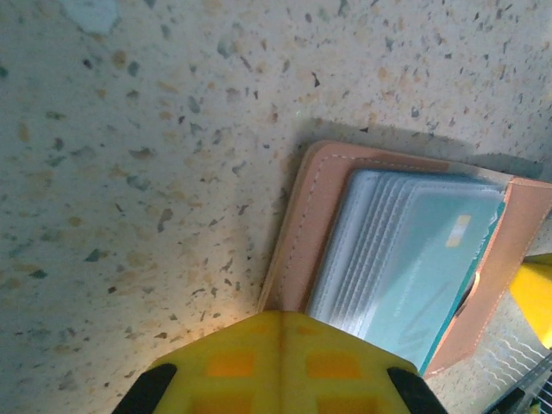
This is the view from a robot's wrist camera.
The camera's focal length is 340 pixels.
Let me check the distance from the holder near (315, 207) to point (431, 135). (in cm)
5.0 centimetres
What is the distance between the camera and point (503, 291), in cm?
18.5 centimetres
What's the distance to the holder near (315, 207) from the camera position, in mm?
82 millimetres
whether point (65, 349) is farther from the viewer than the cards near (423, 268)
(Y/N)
N
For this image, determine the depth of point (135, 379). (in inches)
3.0 inches
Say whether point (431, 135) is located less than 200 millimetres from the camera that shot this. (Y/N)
Y
